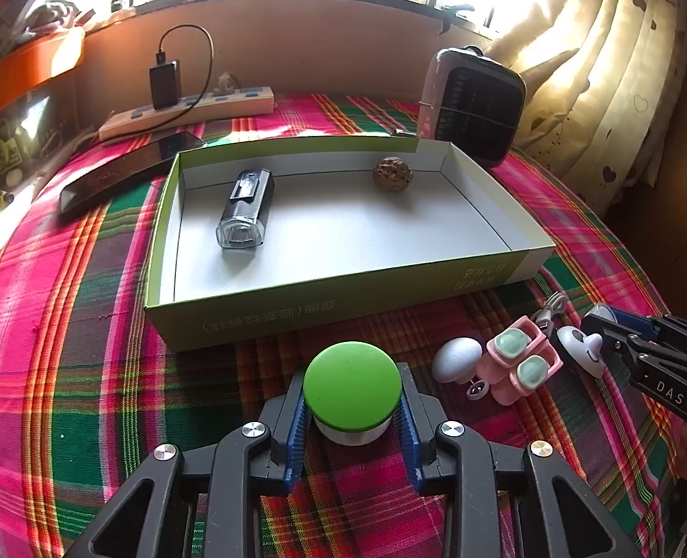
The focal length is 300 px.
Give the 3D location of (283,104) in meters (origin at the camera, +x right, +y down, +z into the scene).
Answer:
(-0.091, -0.266, 0.394)

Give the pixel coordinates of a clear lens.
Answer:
(241, 232)

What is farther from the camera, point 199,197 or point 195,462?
point 199,197

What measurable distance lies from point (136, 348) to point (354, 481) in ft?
0.396

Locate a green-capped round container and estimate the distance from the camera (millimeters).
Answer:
(352, 386), 94 millimeters

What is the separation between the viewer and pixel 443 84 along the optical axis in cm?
24.6

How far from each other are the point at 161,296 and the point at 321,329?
7.9cm

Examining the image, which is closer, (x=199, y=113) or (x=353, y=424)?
(x=353, y=424)

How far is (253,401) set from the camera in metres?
0.117

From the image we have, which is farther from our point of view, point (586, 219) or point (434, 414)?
point (586, 219)

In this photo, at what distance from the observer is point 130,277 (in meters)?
0.150

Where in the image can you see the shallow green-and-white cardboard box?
(341, 301)

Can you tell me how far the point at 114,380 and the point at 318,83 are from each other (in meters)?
0.545

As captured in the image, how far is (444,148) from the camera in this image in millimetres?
256

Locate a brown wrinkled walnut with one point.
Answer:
(392, 174)

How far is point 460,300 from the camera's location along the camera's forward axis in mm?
170

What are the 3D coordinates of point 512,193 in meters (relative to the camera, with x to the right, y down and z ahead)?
(0.187, -0.098, 0.286)

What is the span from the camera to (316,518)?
87 mm

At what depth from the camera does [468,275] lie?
0.153 meters

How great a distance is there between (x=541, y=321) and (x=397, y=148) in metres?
0.182

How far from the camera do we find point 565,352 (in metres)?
0.138
